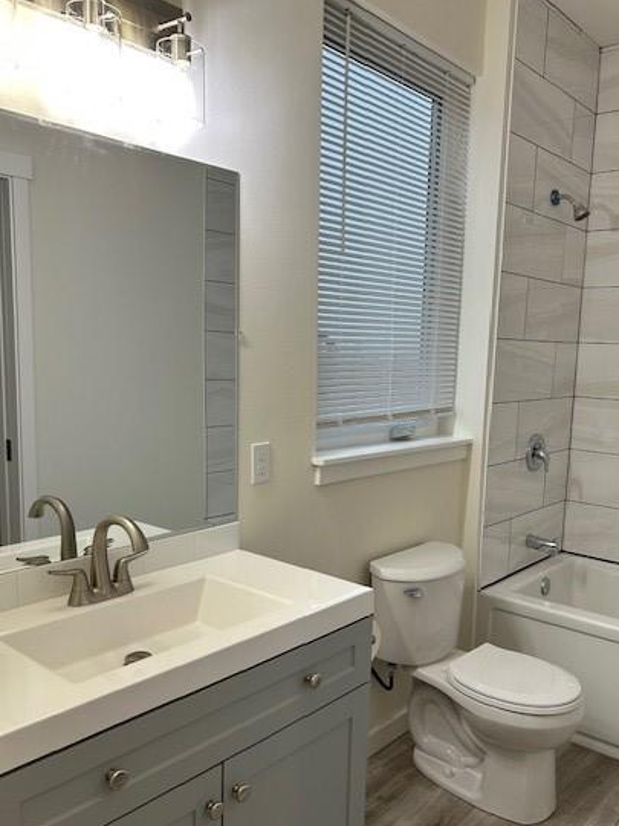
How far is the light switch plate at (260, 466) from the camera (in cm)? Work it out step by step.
Opposite edges: (259, 442), (260, 484)
True size ≈ 11.7 cm
Size in the image = √((260 − 259)² + (484 − 442)²) = 42 px
Focal length ≈ 750 px
Distance from the camera = focal length × true size ÷ size in the image = 750 × 11.7 ÷ 42 = 208.9 cm
